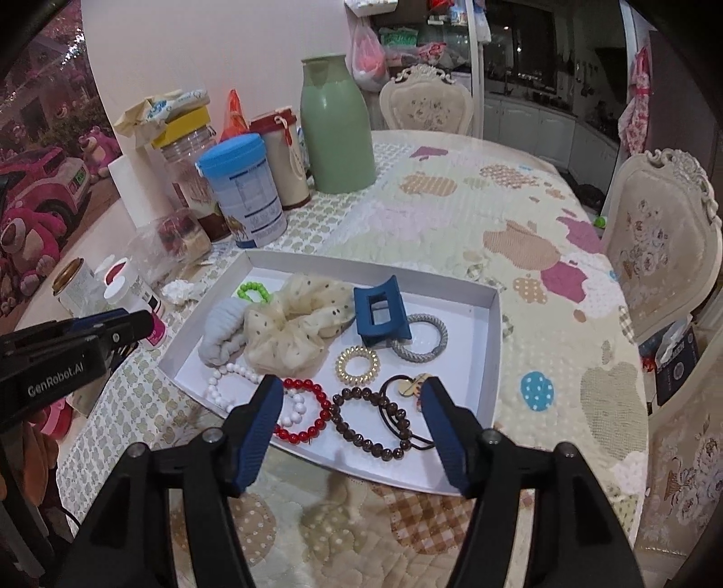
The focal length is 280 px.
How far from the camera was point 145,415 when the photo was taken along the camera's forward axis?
25.4 cm

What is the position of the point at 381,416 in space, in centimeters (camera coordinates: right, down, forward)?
(2.8, 9.3, 22.8)

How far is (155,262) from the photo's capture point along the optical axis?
1.254 ft

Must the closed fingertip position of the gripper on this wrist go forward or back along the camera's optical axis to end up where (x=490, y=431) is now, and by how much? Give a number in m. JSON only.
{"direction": "back", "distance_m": 0.054}

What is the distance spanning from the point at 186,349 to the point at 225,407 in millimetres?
106

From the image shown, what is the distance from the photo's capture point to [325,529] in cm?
17.0

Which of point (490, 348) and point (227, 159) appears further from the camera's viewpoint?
point (227, 159)

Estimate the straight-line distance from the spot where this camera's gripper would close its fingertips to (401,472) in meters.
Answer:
0.123

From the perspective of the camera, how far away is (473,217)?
1.311 feet

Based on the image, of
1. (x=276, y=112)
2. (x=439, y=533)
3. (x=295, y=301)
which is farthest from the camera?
(x=276, y=112)

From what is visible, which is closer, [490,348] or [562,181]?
[490,348]

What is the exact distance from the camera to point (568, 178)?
2.024m

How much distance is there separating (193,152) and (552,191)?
2.339 feet

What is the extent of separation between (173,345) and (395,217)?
1.213ft

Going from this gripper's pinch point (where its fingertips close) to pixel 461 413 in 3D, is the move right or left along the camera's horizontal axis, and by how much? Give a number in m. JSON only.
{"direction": "right", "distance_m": 0.040}

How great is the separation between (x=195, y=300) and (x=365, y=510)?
354mm

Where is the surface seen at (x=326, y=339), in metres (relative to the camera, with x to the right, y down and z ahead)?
(-0.023, 0.032, 0.288)

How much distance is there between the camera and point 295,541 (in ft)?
0.539

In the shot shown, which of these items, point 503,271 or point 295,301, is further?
point 503,271

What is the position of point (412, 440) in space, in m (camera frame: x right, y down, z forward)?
(0.053, 0.110, 0.209)

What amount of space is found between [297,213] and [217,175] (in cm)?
17.7

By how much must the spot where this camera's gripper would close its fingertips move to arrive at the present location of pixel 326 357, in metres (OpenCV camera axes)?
(-0.023, 0.011, 0.145)

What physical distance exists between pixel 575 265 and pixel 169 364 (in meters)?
0.565

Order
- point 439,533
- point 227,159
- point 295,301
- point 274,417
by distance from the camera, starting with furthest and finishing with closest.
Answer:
point 227,159
point 295,301
point 439,533
point 274,417

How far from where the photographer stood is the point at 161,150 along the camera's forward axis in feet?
1.136

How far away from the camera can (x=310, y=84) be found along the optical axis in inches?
14.14

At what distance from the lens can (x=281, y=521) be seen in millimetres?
177
